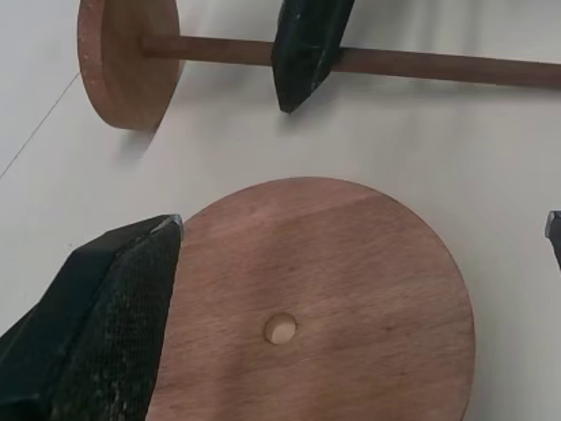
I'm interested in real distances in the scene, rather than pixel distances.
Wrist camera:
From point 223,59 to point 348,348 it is 15 cm.
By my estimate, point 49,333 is 6 cm from the camera.
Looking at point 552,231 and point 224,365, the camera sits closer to point 552,231.
